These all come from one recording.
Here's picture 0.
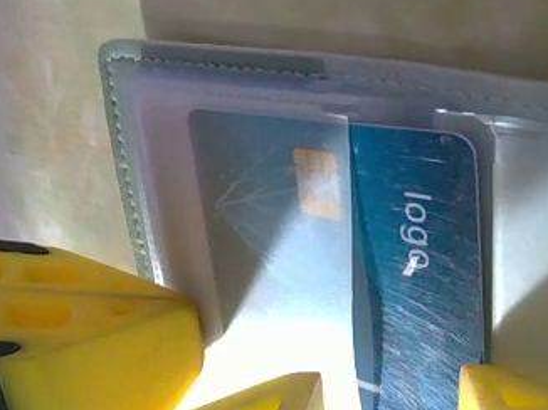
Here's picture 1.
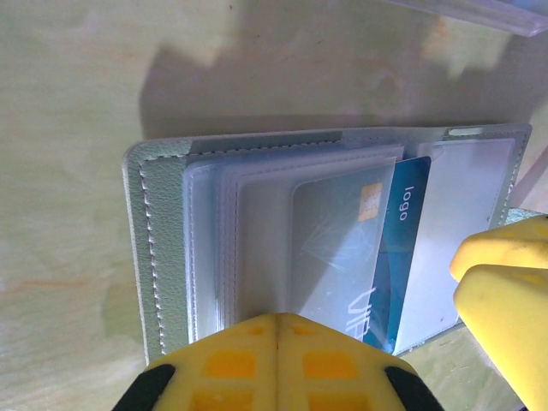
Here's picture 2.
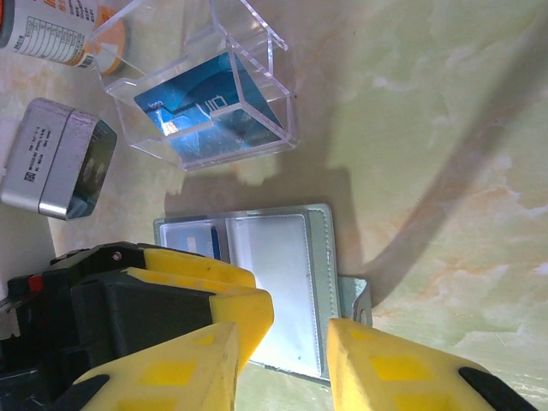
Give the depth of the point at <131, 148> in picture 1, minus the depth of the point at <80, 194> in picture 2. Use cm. -6.4
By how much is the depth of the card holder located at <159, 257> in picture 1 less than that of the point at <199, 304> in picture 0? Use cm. 6.0
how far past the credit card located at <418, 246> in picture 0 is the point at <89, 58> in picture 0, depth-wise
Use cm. 6.6
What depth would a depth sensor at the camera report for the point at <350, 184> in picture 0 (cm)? 9.7
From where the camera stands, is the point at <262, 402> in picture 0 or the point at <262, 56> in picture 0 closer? point at <262, 402> in picture 0
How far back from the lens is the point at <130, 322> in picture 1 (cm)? 8.5
